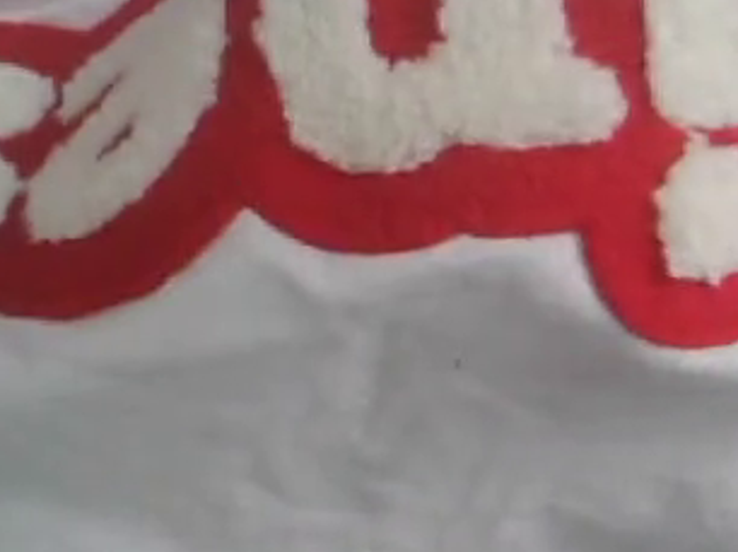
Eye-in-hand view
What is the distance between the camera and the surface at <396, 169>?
Around 159 mm
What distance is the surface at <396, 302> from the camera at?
Around 165 mm
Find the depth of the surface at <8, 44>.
Around 190 mm
